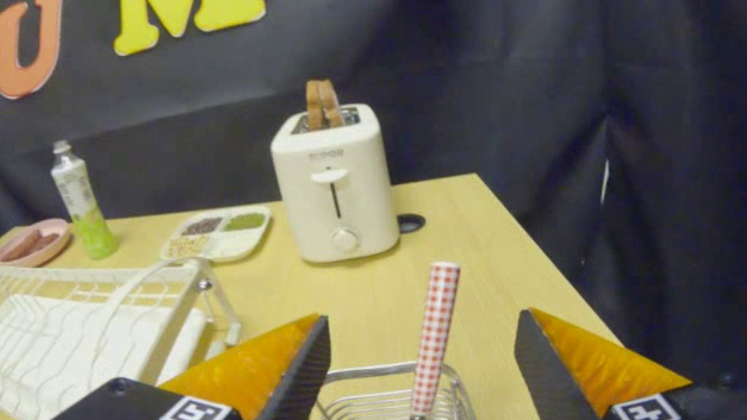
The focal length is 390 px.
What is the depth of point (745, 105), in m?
0.386
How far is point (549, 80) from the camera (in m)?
0.741
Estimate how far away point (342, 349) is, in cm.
29.3
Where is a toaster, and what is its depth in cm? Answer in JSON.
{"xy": [327, 160], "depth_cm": 38.1}
